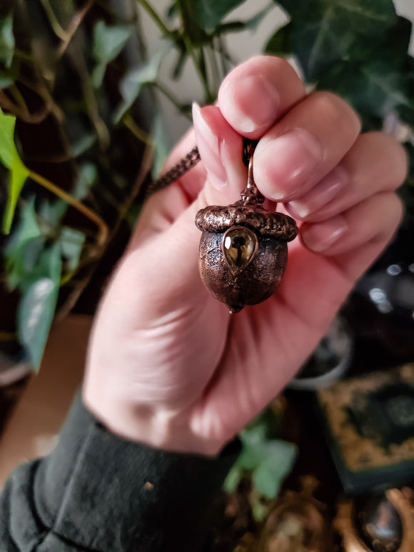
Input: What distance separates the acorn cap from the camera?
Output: ~11.9 centimeters
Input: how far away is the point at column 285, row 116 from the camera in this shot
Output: ~13.1 centimeters
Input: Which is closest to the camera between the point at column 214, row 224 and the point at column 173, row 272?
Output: the point at column 214, row 224
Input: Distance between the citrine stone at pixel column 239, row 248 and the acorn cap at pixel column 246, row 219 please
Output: ~0.6 centimeters
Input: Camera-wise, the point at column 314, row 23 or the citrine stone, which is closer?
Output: the citrine stone
